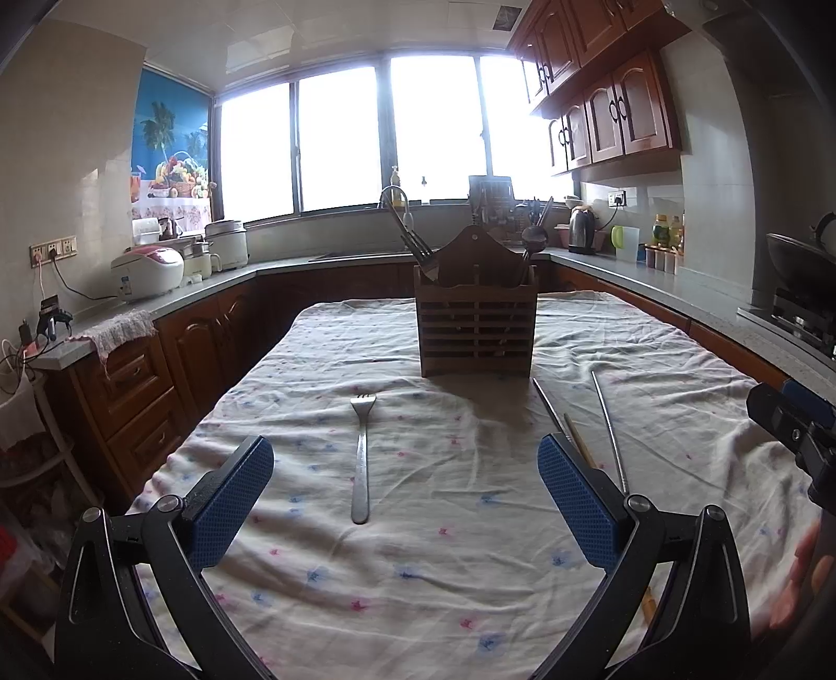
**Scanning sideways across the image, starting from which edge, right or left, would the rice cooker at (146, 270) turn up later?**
right

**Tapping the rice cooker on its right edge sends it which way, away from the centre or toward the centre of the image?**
away from the centre

